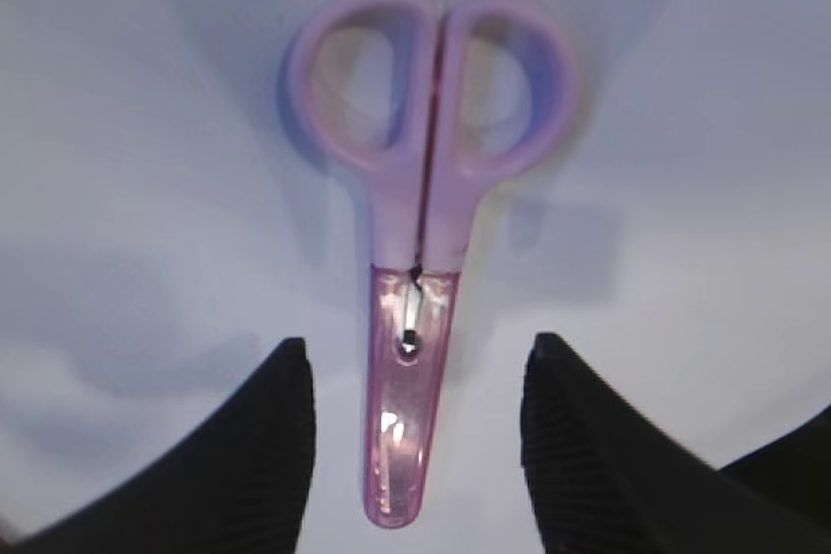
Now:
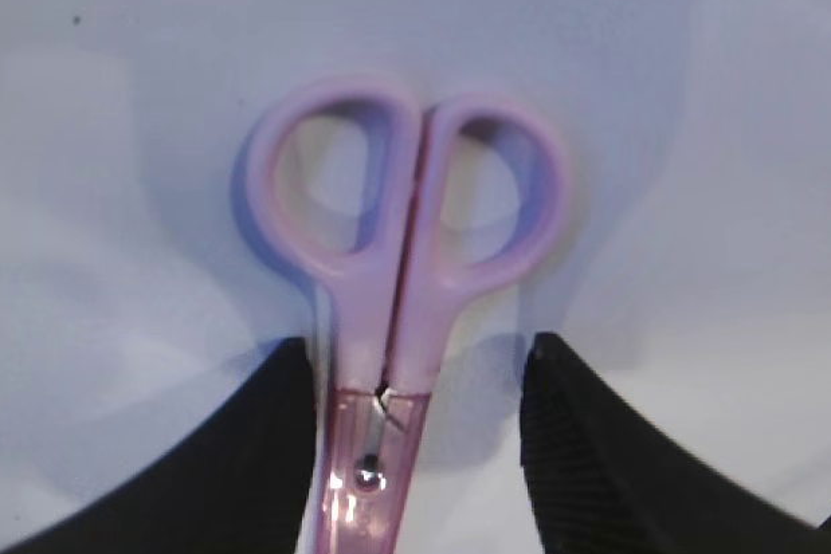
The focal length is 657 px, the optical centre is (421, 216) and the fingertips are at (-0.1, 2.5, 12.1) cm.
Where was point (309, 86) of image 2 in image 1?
out of view
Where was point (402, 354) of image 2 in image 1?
[432, 238]
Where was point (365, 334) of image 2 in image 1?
[399, 221]
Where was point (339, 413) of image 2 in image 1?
[380, 292]
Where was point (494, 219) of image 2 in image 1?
[509, 114]
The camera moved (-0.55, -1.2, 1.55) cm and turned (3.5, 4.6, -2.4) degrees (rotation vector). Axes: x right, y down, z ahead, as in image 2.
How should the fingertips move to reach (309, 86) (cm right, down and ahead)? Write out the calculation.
Same point in image 1: out of view, so can't triangulate
Estimated depth ≈ 10.5 cm
Right of the camera = (x - centre x) × depth / focal length = (309 - 421) × 10.5 / 657 = -1.8 cm
Down from the camera = (y - centre y) × depth / focal length = (86 - 216) × 10.5 / 657 = -2.1 cm
Offset = (right, down, depth) - fingertips = (-1.8, -2.1, 10.5) - (-0.1, 2.5, 12.1) = (-1.7, -4.6, -1.6) cm
If I closed now, would that point be between the fingertips? no
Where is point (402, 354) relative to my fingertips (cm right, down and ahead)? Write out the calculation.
Same point in image 1: (432, 238)
Lens distortion: small
With the camera's turn undone = (432, 238) rotated by (-3.5, -4.6, 2.4) degrees = (377, 278)
Shift in y = 278 - 354 = -76 px
Pixels from centre = 278 - 216 = 62 px
Depth = (focal length × move down - pixels from centre × move ahead) / shift = (657 × (-1.2) - 62 × 1.55) / (-76) = (-788.4 - 96.1) / (-76) = -884.5 / (-76) = 11.6 cm
Right of the camera = (x - centre x) × depth / focal length = (402 - 421) × 11.6 / 657 = -0.3 cm
Down from the camera = (y - centre y) × depth / focal length = (354 - 216) × 11.6 / 657 = 2.4 cm
Offset = (right, down, depth) - fingertips = (-0.3, 2.4, 11.6) - (-0.1, 2.5, 12.1) = (-0.2, -0.1, -0.5) cm
If I closed now, would that point be between the fingertips? yes
